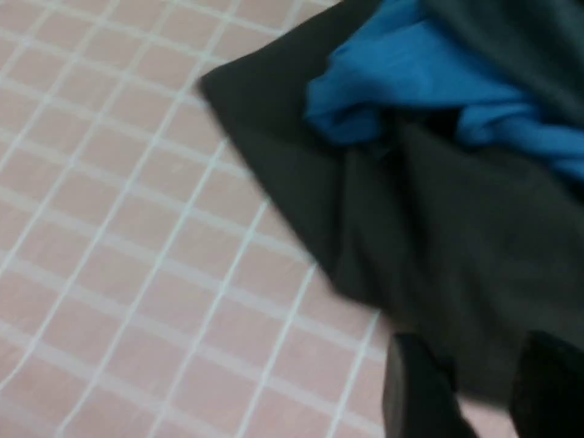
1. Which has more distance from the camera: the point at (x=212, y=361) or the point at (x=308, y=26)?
the point at (x=308, y=26)
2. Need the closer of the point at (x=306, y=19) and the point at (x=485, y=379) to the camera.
the point at (x=485, y=379)
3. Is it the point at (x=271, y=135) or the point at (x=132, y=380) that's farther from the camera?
the point at (x=271, y=135)
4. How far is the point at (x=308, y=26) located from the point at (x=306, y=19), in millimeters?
about 13 mm
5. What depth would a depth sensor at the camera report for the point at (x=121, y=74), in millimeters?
about 428 mm
